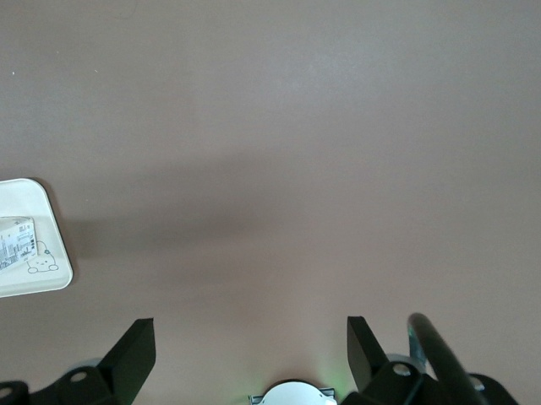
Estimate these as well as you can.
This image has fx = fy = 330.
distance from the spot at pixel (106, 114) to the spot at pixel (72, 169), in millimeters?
approximately 119 millimeters

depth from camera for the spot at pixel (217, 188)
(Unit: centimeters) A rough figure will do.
approximately 58 centimeters

